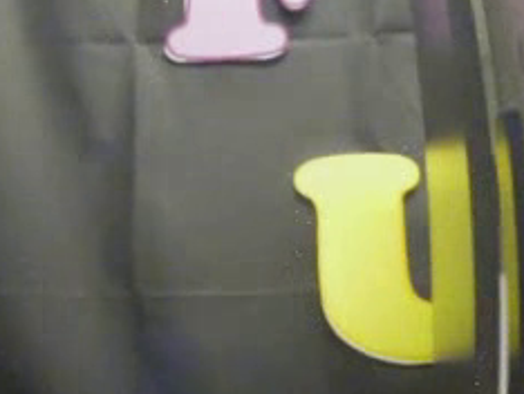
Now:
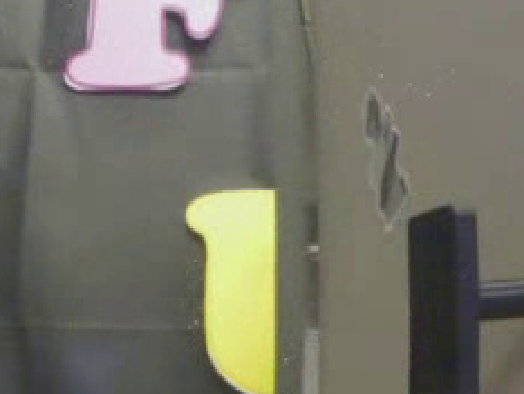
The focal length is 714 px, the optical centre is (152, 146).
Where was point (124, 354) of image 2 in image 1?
[241, 320]
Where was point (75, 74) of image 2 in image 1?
[175, 47]
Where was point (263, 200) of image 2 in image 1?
[371, 163]
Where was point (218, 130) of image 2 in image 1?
[318, 97]
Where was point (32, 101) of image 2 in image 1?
[133, 75]
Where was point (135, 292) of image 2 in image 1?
[248, 258]
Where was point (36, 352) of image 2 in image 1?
[154, 322]
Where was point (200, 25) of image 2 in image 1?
out of view
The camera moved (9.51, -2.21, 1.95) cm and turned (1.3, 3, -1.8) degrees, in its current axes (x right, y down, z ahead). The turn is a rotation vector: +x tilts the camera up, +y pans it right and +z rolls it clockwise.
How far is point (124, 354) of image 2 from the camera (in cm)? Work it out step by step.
Match in image 1: (241, 320)
Lens distortion: too large to triangulate
Estimated depth ≈ 86.3 cm
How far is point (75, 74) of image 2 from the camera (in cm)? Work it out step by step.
Match in image 1: (175, 47)
Lens distortion: too large to triangulate
Estimated depth ≈ 100.9 cm
